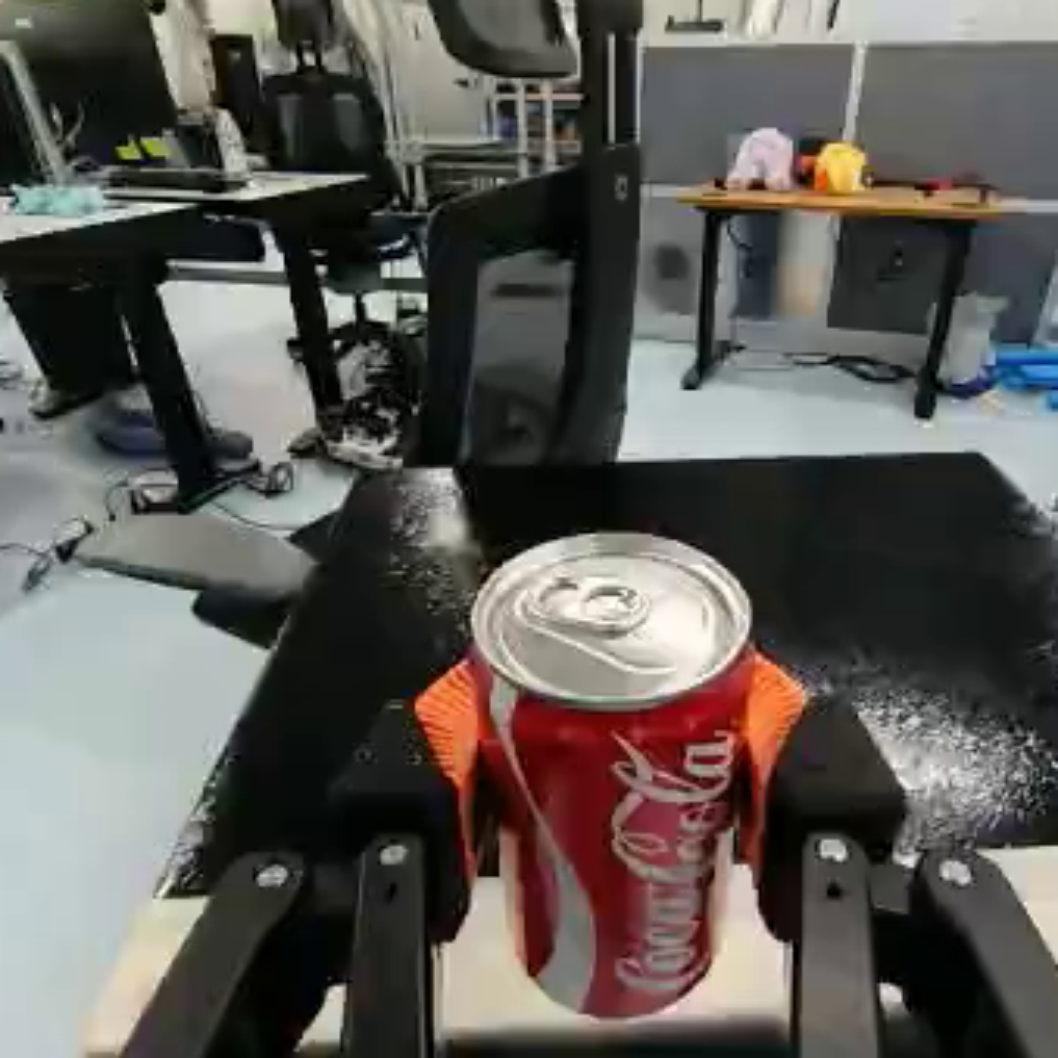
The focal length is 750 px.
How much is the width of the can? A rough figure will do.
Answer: Roughly 2 inches
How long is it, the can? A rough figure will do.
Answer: Roughly 5 inches
